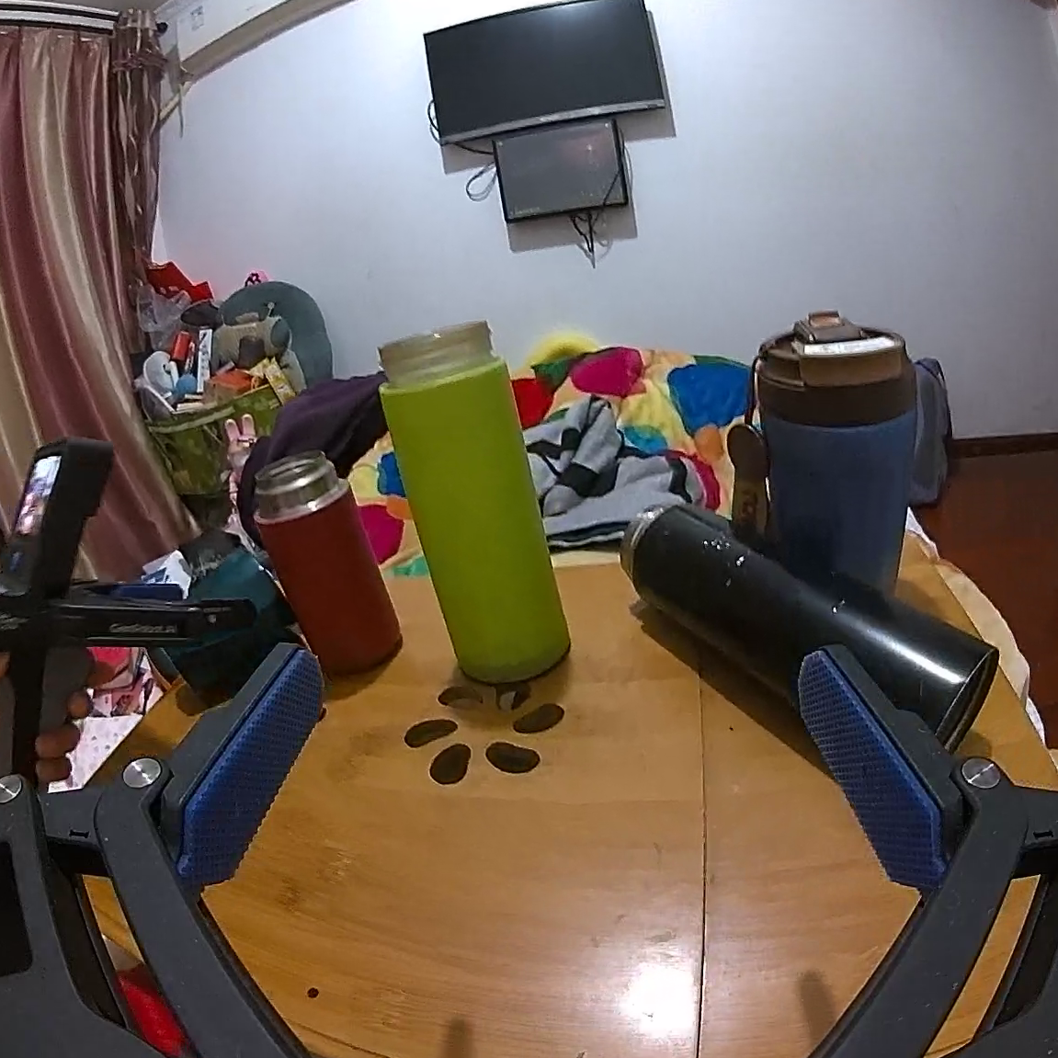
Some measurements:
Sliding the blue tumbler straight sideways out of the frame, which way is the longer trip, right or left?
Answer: Left
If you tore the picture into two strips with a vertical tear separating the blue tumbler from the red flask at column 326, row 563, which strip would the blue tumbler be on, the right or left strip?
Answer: Right
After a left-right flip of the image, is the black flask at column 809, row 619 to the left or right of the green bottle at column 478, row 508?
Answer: Left
